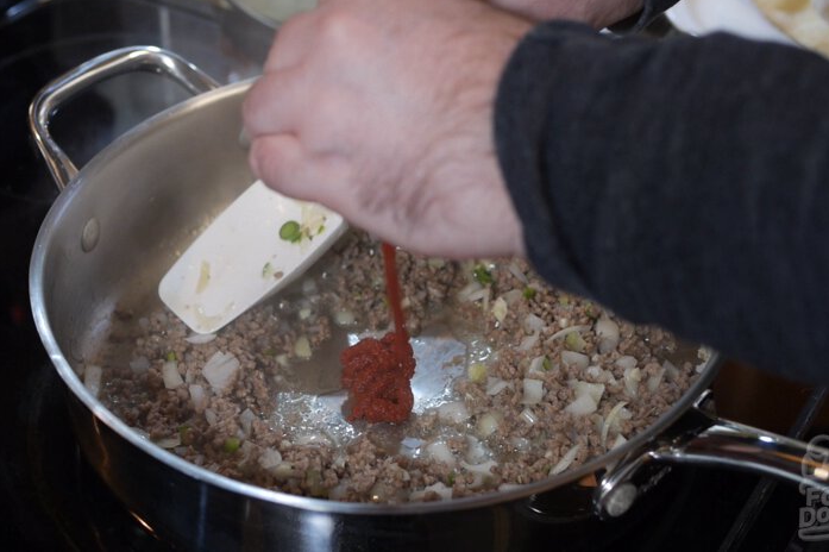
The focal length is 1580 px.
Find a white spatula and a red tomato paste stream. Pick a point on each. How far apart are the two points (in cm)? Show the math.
White spatula: pixel (247, 257), depth ≈ 66.1 cm
Red tomato paste stream: pixel (382, 362), depth ≈ 60.7 cm
Gap across the image ≈ 6.9 cm
Depth gap = 66.1 − 60.7 = 5.4 cm
Total distance = √(gap across the image² + depth gap²) = √(6.9² + 5.4²) = 8.8 cm
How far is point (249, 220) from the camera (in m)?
0.669
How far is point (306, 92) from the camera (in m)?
0.468
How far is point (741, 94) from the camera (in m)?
0.417
